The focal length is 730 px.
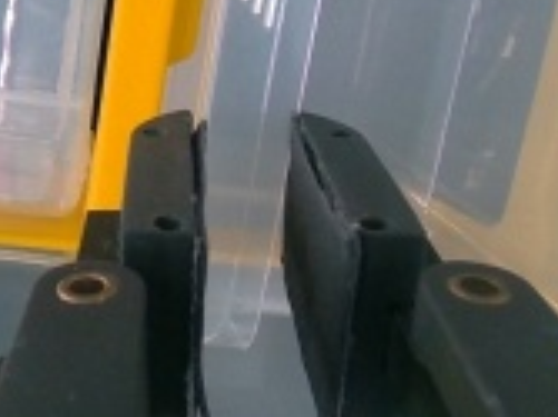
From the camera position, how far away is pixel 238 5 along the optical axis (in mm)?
98

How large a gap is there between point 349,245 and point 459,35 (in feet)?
0.39

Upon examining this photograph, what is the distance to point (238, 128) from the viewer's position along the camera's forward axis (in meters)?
0.10

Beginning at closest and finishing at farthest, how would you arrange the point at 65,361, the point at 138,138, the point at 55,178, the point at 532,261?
1. the point at 65,361
2. the point at 138,138
3. the point at 55,178
4. the point at 532,261

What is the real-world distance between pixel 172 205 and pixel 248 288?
3.6 centimetres

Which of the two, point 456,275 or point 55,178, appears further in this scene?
point 55,178

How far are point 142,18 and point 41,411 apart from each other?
0.10m

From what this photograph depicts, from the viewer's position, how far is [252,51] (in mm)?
99

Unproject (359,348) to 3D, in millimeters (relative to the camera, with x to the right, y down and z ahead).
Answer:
(8, 14, 77)

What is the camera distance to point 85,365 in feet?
0.18

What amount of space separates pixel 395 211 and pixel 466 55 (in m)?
0.11

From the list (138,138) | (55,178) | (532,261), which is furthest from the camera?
(532,261)

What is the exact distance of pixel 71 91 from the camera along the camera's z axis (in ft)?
0.47

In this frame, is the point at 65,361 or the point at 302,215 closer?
the point at 65,361

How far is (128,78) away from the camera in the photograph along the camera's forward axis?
0.455 ft

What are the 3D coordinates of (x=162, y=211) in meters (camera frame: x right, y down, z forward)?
(-0.012, 0.000, 0.071)

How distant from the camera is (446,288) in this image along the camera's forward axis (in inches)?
2.73

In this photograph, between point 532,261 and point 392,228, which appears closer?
point 392,228

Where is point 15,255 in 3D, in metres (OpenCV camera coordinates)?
(-0.056, 0.010, 0.150)

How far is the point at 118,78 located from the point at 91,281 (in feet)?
0.27

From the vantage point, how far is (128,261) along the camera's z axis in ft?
0.23

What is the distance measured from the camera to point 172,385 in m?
0.07
